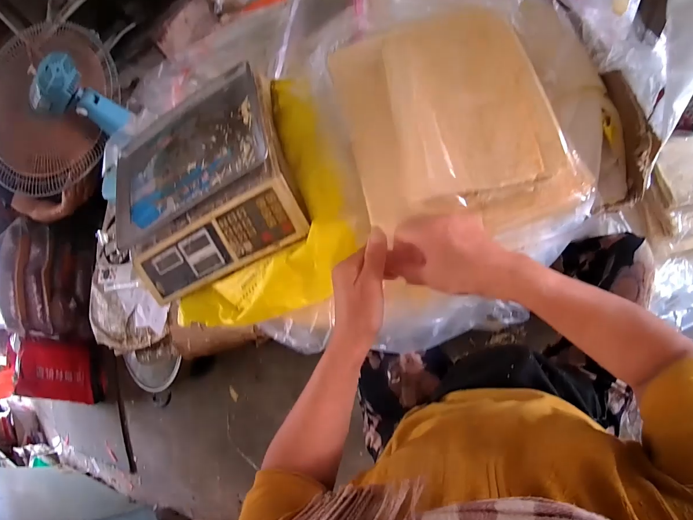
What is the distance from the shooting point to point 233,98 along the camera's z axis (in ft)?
1.720

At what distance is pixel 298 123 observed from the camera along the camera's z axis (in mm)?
563

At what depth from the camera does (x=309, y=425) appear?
0.342 m

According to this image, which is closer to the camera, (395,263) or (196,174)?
(395,263)

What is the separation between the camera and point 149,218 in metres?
0.528

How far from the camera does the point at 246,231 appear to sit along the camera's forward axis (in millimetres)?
519

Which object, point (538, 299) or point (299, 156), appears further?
point (299, 156)

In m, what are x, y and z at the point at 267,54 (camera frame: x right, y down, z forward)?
(-0.180, -0.406, 0.631)

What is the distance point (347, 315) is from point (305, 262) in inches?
6.48

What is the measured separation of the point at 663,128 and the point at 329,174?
0.488 m

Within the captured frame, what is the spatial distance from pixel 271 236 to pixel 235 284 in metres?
0.094

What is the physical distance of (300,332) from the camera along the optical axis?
0.511m

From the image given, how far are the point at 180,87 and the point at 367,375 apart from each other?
2.233ft

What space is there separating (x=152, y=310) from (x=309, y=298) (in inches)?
15.55

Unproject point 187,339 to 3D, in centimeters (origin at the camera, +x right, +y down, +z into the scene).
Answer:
(-31.5, 15.8, 64.0)

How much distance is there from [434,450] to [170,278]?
48.7 cm

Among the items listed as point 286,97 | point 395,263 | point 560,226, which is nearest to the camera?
point 395,263

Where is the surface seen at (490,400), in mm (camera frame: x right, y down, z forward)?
(171, 182, 398)

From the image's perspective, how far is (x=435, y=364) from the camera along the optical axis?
0.542 m

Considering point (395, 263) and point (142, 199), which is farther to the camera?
point (142, 199)

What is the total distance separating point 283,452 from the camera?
0.336m

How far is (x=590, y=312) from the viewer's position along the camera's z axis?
0.244m

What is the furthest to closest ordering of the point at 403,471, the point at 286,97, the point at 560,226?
the point at 286,97 > the point at 560,226 > the point at 403,471
